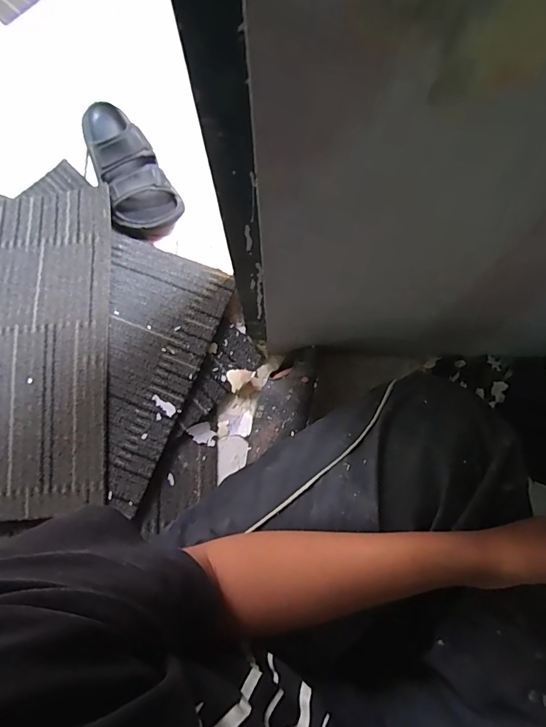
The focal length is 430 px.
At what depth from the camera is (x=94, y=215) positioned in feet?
2.21

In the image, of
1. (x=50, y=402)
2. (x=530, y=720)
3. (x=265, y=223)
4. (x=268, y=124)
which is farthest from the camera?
(x=50, y=402)

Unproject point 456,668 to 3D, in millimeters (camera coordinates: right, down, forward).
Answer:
(177, 294, 415)

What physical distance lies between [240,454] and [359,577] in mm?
291

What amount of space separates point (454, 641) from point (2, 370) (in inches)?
25.67

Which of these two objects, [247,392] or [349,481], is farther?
[247,392]

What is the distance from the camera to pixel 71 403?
0.61 meters

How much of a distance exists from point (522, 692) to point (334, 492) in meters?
0.24

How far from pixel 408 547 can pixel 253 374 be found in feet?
1.12

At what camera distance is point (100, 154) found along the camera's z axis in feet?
2.24

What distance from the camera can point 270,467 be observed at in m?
0.47

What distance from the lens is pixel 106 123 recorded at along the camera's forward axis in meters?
0.70

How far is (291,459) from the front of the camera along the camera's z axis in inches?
18.21

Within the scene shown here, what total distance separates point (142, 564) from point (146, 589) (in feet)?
0.09

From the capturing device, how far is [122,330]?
63.4cm

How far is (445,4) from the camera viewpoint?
146mm

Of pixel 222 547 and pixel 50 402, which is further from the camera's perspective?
pixel 50 402

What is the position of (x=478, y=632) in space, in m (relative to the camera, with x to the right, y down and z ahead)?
(0.195, 0.255, 0.409)

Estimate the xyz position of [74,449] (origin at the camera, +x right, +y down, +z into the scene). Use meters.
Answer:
(-0.277, 0.120, 0.599)

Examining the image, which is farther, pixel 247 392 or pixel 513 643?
pixel 247 392

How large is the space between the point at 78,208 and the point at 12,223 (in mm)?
106

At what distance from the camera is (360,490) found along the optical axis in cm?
41.9

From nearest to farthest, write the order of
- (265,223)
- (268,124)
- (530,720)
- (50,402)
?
(268,124) < (265,223) < (530,720) < (50,402)
